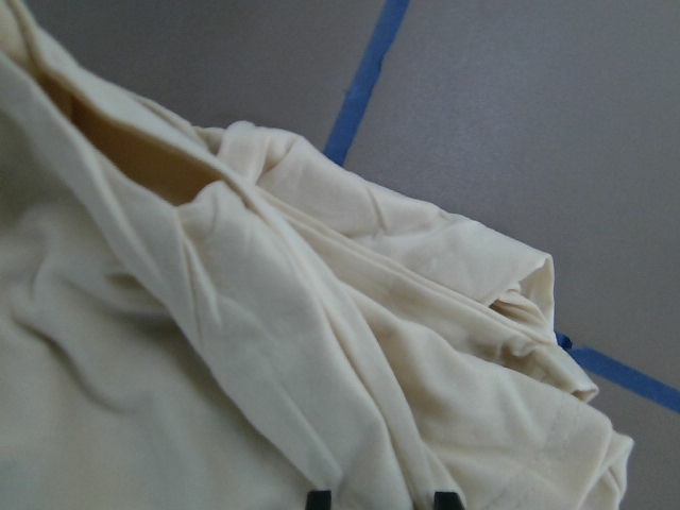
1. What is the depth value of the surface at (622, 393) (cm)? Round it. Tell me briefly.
The depth of the surface at (622, 393) is 22 cm.
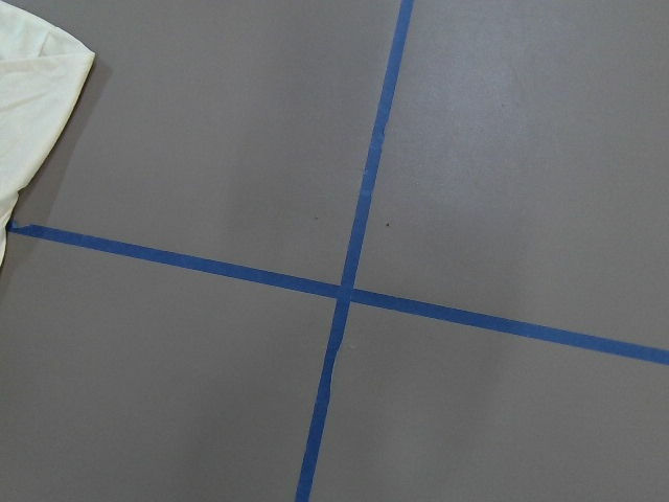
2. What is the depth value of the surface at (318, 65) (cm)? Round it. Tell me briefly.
The depth of the surface at (318, 65) is 39 cm.
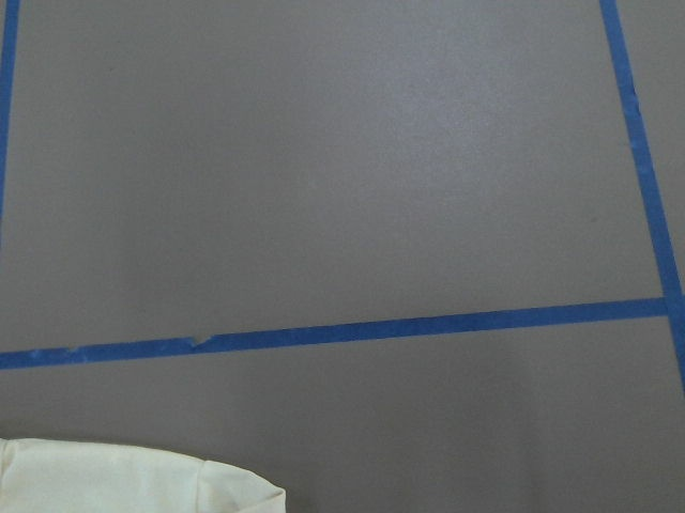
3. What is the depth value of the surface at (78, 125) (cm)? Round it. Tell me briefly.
The depth of the surface at (78, 125) is 32 cm.
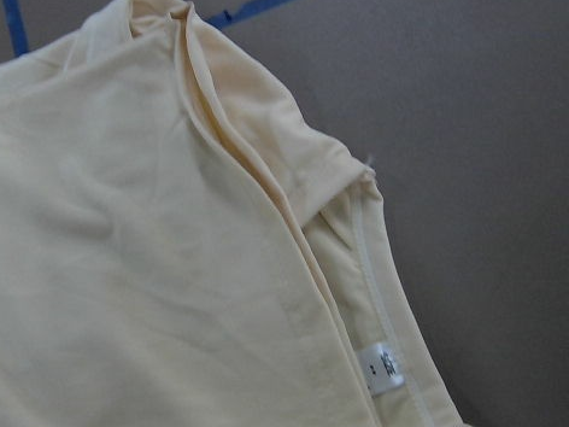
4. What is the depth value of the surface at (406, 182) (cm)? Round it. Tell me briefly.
The depth of the surface at (406, 182) is 29 cm.
